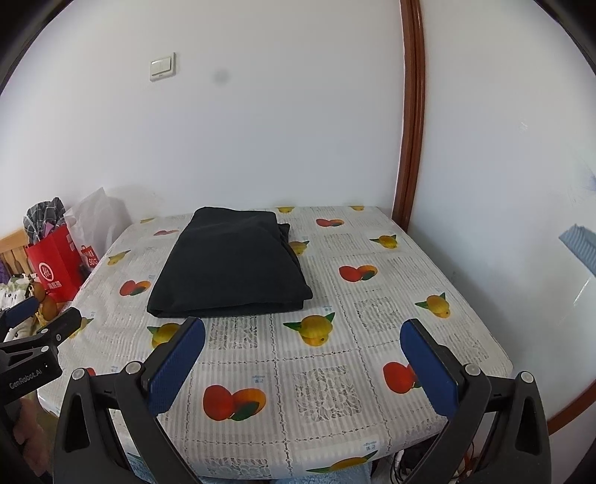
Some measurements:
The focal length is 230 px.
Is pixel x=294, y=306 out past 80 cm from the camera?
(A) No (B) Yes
A
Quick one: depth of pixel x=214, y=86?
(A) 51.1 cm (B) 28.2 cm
A
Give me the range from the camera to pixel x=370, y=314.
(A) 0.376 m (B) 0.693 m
A
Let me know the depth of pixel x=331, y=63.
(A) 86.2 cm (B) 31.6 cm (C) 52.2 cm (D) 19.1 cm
C
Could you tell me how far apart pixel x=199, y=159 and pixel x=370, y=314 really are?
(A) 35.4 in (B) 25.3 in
B
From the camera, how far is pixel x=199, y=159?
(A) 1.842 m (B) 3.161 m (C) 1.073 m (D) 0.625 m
D
